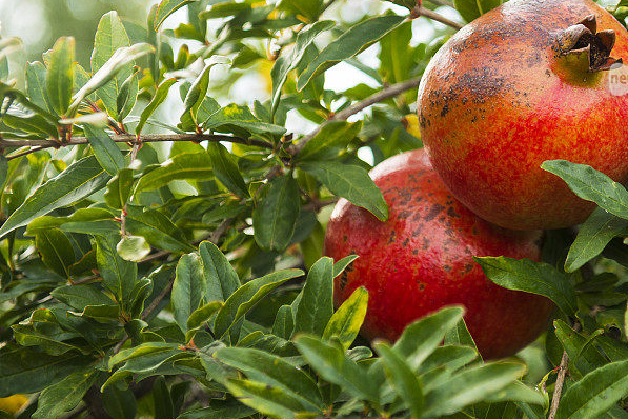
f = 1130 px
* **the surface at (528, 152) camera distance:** 40.9 cm.
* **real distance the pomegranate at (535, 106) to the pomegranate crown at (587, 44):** 3.0 cm.
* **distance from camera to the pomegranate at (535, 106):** 40.9 cm.
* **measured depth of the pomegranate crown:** 41.1 cm.
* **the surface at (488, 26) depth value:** 43.4 cm.
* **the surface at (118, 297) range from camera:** 42.5 cm.
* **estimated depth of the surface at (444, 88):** 42.9 cm.
